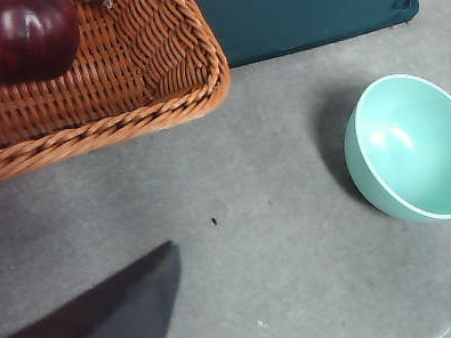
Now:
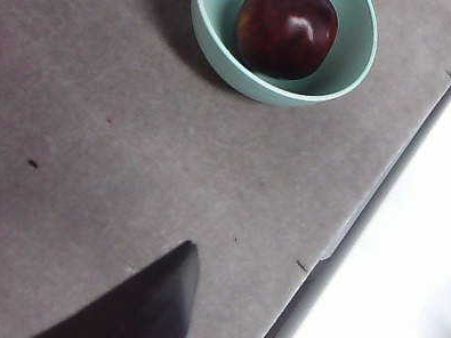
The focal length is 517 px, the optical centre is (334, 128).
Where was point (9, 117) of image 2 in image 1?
[207, 184]
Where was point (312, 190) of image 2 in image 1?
[412, 300]
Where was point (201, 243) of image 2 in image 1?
[316, 318]
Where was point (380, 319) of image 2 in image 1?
out of view
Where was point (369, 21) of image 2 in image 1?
out of view
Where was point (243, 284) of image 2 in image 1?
out of view
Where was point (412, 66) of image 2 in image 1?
out of view
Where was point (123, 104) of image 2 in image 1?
[282, 193]
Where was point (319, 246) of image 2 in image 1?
out of view
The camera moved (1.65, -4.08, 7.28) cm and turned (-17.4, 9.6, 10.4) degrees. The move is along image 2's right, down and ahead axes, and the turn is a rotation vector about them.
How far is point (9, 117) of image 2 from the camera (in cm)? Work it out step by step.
Same point in image 1: (207, 184)
Lens distortion: small
With the camera's turn undone = (207, 184) rotated by (17.4, -9.6, -10.4) degrees = (107, 57)
Shift in x = 107 - 9 = 98 px
Pixels from centre = 107 - 334 = -227 px
Depth = (focal length × move right - pixels from centre × move ahead) / shift = (517 × 1.65 - (-227) × 7.28) / 98 = (853.05 - (-1652.56)) / 98 = 2505.61 / 98 = 25.6 cm
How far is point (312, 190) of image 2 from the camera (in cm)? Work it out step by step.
Same point in image 1: (412, 300)
Lens distortion: small
With the camera's turn undone = (412, 300) rotated by (17.4, -9.6, -10.4) degrees = (337, 128)
Shift in y = 128 - 190 = -62 px
Pixels from centre = 128 - 128 = 0 px
Depth = (focal length × move down - pixels from centre × move ahead) / shift = (517 × (-4.08) - 0 × 7.28) / (-62) = (-2109.36 - 0) / (-62) = -2109.36 / (-62) = 34.0 cm
